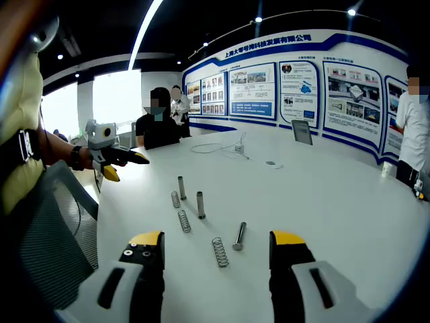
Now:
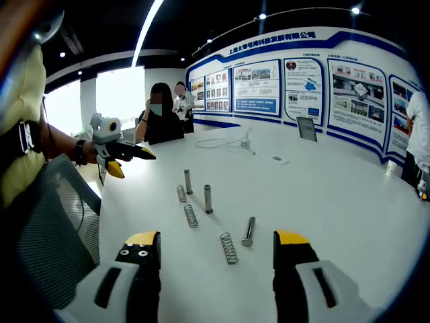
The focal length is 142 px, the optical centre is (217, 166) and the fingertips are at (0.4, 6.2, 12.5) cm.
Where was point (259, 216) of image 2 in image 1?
[250, 221]
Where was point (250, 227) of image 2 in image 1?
[241, 231]
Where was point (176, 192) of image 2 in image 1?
[170, 197]
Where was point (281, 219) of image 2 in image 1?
[272, 223]
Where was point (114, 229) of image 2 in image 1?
[111, 234]
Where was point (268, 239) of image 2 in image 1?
[258, 243]
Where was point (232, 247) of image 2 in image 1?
[223, 252]
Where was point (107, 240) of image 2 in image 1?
[105, 244]
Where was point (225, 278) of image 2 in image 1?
[217, 281]
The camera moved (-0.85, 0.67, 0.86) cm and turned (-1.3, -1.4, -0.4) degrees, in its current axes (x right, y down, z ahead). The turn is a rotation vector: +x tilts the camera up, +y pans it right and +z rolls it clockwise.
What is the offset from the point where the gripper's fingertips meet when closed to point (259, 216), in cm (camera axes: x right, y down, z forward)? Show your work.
In image 1: (250, 221)
Lens distortion: small
Corrected for the turn = (250, 221) rotated by (1.3, 1.4, 0.4) degrees = (253, 218)
Disparity in x = 253 - 259 = -6 px, too small to triangulate
Depth ≈ 24.7 cm
Right of the camera ≈ 7.9 cm
Down from the camera ≈ 9.5 cm
Offset = (right, down, depth) - fingertips = (7.9, 9.5, 24.7) - (0.4, 6.2, 12.5) = (7.5, 3.3, 12.2) cm
Between the fingers? no
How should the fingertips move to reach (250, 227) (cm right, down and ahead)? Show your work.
In image 1: (241, 231)
Lens distortion: small
Corrected for the turn = (241, 231) rotated by (1.3, 1.4, 0.4) degrees = (244, 228)
Disparity in x = 244 - 250 = -6 px, too small to triangulate
Depth ≈ 21.4 cm
Right of the camera ≈ 5.4 cm
Down from the camera ≈ 10.0 cm
Offset = (right, down, depth) - fingertips = (5.4, 10.0, 21.4) - (0.4, 6.2, 12.5) = (5.0, 3.8, 8.9) cm
Between the fingers? no
